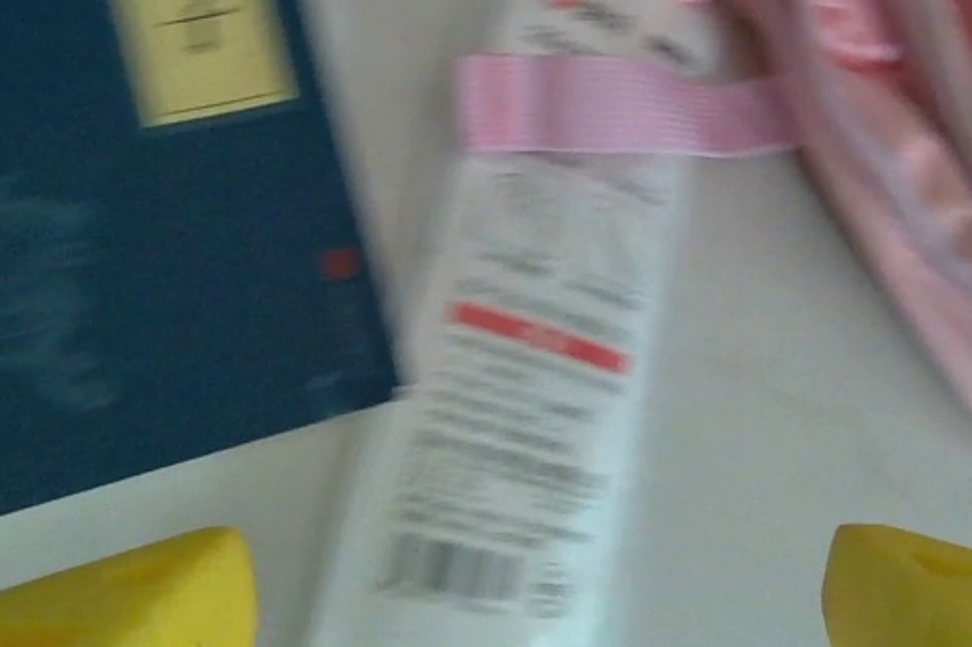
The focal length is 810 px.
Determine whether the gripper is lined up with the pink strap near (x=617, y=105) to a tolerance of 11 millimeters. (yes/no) No
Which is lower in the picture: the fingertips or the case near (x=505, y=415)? The fingertips
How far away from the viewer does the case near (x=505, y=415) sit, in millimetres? 213 millimeters
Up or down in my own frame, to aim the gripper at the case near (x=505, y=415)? Down
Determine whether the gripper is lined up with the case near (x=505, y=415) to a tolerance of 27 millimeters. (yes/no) No
